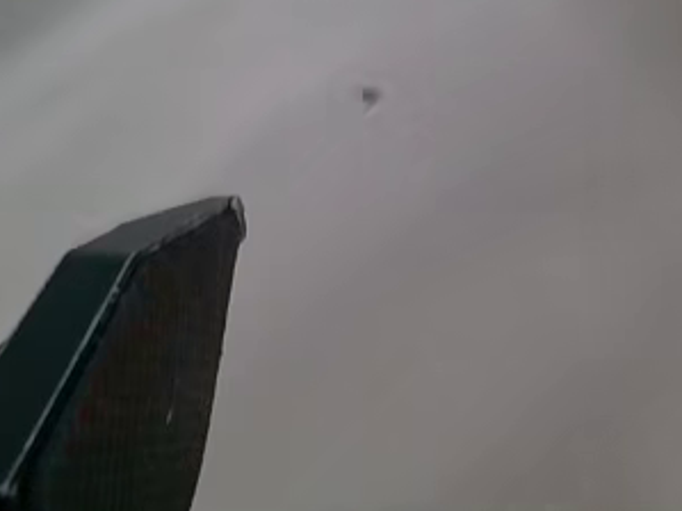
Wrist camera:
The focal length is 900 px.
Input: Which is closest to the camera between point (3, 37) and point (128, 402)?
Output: point (128, 402)
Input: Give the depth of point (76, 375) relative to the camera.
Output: 7 centimetres
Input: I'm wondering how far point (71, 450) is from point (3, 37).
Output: 24 centimetres
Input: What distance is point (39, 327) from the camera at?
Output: 7 centimetres
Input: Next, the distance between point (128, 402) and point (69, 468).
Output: 1 centimetre
